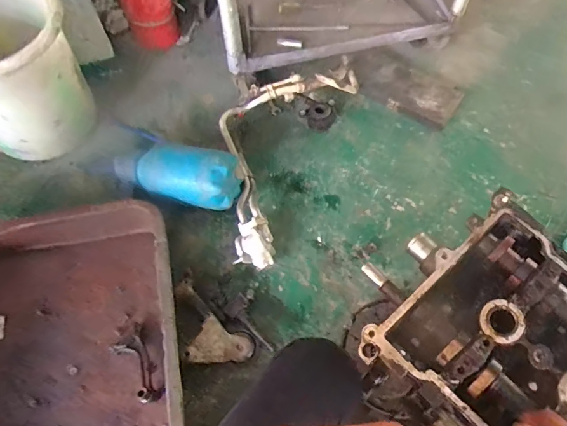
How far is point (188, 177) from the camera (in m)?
0.901
